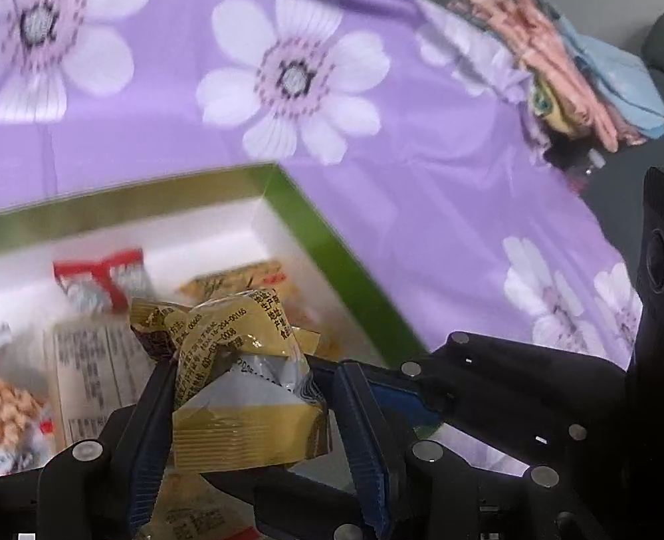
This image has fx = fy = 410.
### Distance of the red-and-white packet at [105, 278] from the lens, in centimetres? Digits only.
22.7

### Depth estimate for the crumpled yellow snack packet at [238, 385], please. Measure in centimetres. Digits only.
9.9

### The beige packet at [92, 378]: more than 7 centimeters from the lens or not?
yes

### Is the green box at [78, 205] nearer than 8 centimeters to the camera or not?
no

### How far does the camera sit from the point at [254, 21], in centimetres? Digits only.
39.8

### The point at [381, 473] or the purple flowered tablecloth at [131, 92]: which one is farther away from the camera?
purple flowered tablecloth at [131, 92]

